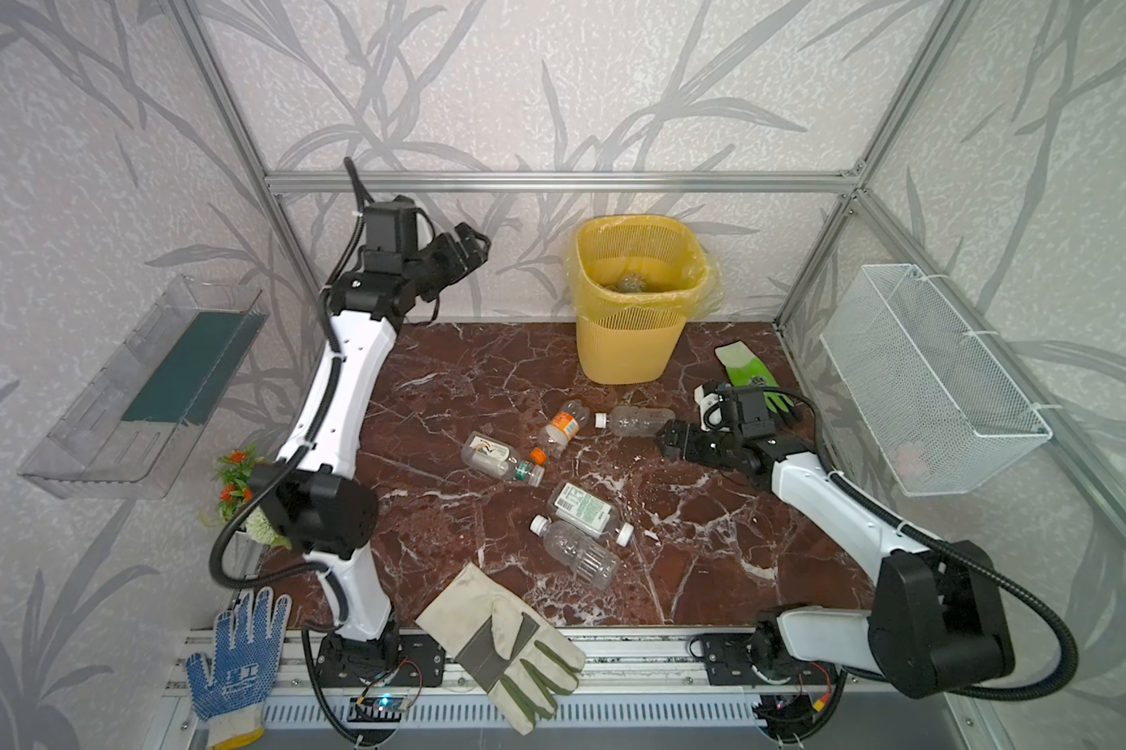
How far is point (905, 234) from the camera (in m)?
0.874
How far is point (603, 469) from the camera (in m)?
0.973
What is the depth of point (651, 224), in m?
1.039
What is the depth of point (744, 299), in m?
1.250
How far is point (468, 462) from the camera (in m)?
0.965
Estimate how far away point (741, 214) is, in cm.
106.5
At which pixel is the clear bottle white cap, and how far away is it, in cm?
(632, 283), 107.2 cm
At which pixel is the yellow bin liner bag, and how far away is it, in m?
(649, 259), 1.098 m
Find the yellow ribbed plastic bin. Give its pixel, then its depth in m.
(637, 278), 1.080 m
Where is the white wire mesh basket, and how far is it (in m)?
(941, 412), 0.652 m
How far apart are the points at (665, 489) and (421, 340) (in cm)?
68.1
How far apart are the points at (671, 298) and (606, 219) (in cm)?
26.8
